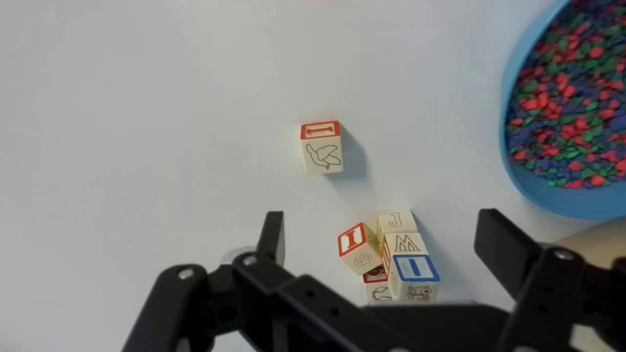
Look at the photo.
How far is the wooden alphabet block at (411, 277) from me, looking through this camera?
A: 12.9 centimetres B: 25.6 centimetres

B

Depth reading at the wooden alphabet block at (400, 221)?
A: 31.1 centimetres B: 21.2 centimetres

A

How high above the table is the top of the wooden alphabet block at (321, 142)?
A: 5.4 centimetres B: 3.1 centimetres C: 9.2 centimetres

B

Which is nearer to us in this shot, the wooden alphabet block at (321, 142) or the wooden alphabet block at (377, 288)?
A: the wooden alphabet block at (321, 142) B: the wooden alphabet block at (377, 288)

A

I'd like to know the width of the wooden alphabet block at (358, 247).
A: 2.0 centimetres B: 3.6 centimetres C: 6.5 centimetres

B

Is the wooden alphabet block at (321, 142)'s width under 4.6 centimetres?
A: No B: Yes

B

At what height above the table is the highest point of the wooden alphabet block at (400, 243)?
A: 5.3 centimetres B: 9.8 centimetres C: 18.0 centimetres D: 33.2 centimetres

A

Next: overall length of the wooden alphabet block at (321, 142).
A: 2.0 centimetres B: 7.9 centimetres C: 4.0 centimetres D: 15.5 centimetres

C

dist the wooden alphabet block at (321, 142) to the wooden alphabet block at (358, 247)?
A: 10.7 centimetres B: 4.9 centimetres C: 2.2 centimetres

A

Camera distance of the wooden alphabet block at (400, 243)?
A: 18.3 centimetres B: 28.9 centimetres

B

